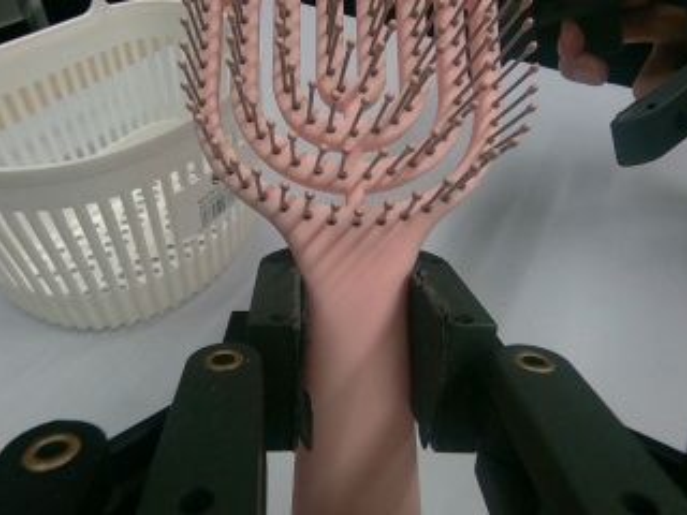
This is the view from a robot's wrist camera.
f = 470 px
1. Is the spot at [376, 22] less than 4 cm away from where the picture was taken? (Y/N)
N
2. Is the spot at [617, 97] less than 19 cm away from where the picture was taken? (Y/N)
N
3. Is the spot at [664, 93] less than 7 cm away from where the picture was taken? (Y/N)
N
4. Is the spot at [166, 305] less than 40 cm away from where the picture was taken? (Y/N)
Y
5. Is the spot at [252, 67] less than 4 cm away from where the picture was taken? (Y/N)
N
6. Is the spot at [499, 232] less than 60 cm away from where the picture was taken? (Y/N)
Y
